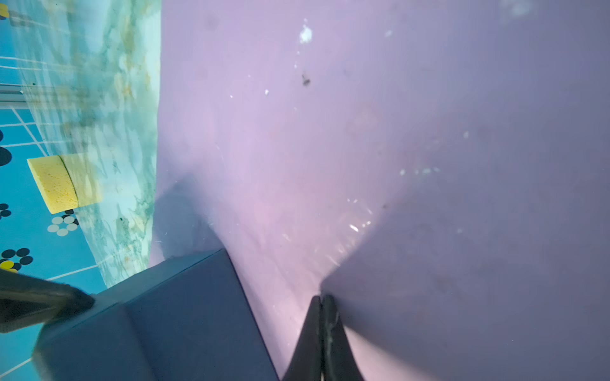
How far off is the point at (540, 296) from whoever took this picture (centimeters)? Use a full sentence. Looking through the camera, the point at (540, 296) is about 5.3 centimeters away.
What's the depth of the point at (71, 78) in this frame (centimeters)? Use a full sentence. The depth of the point at (71, 78) is 23.0 centimeters.
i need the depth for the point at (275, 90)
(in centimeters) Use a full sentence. The point at (275, 90) lies at roughly 8.3 centimeters from the camera.
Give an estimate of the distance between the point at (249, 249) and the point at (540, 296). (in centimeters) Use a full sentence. The Euclidean distance from the point at (249, 249) to the point at (540, 296) measures 11.7 centimeters.
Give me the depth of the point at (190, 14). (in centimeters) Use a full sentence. The depth of the point at (190, 14) is 10.0 centimeters.
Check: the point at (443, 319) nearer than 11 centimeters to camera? Yes
